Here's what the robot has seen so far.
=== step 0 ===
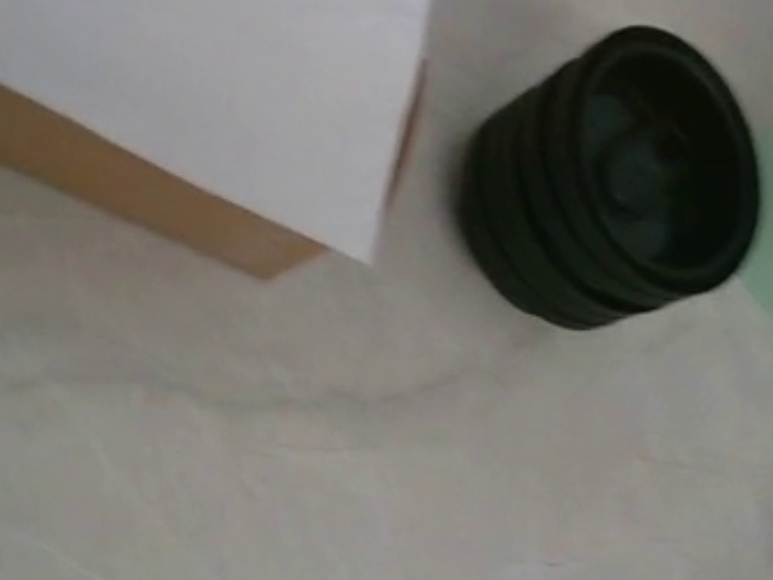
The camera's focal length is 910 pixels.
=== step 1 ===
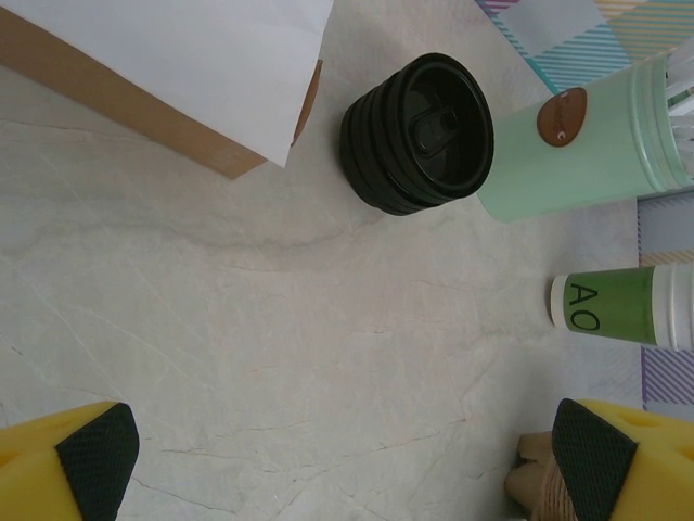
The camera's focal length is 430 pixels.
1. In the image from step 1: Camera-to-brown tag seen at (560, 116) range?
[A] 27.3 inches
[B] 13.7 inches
B
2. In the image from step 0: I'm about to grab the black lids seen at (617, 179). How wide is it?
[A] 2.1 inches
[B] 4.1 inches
B
